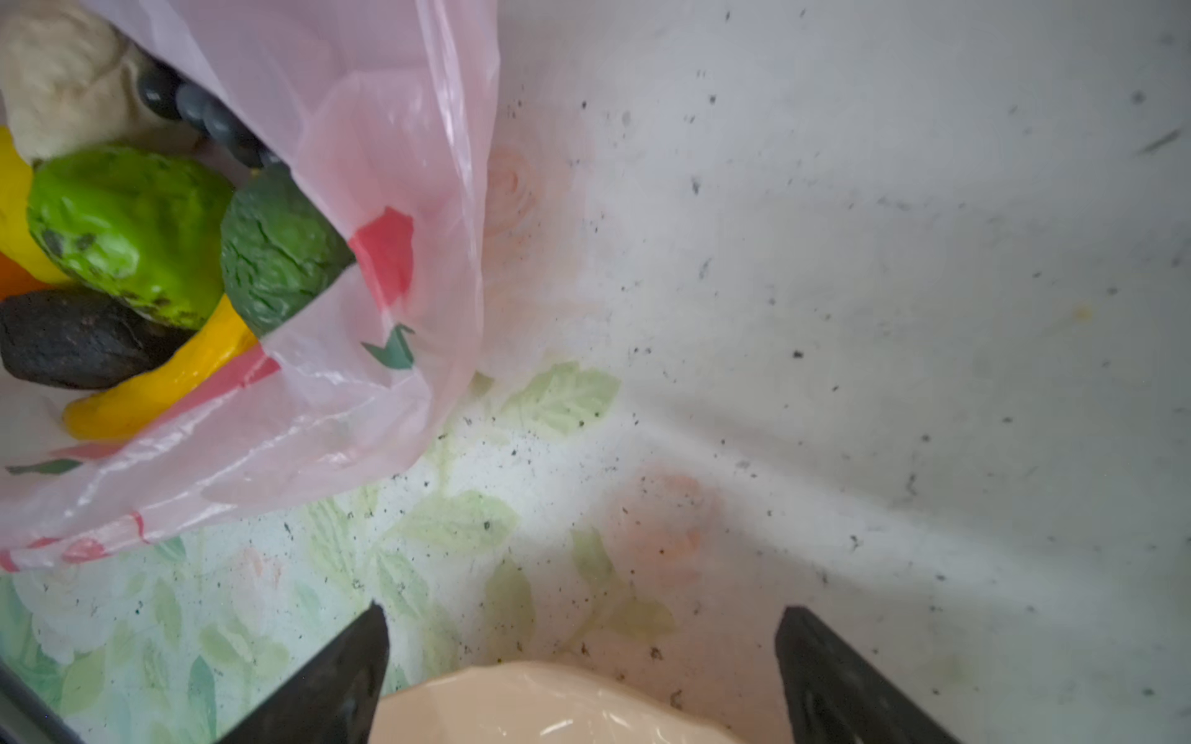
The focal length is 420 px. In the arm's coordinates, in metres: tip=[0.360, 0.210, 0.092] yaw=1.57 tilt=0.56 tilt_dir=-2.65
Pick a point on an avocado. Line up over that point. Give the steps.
Avocado: pixel (276, 252)
Where the gripper would land: (640, 529)
Offset right in the picture ≈ -0.123 m
Offset up in the picture ≈ 0.097 m
Picture right, in the arm's axes = (cos(yaw), sin(yaw)) = (cos(1.57), sin(1.57)) = (0.001, 1.000)
Picture up, in the arm's axes = (-sin(yaw), cos(yaw)) = (-1.000, 0.001)
Move = offset right × picture right + offset up × picture up = -0.123 × (0.001, 1.000) + 0.097 × (-1.000, 0.001) = (-0.097, -0.123) m
Target = tip + move = (0.360, 0.210) + (-0.097, -0.123) = (0.263, 0.087) m
Distance to move = √((-0.097)² + (-0.123)²) = 0.157 m
Lined up to begin with (within 0.02 m)? 0.157 ≥ 0.02, so no
